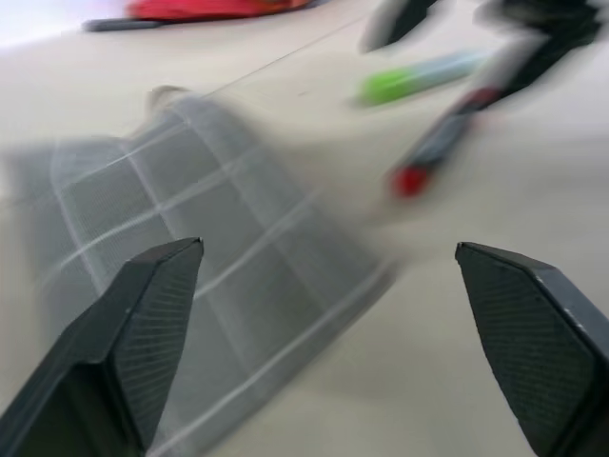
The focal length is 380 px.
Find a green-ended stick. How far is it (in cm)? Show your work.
Position in the image: (409, 77)
Opposite edges: (418, 63), (426, 90)
Size in pixels = sqrt((426 - 418)**2 + (90 - 63)**2) = 28 px
Physical size ~ 2.3 cm
Depth = focal length * physical size / size in pixels = 380 * 2.3 / 28 = 31.2 cm
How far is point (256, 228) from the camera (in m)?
0.201
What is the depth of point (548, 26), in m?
0.180
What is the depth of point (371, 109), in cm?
29.4
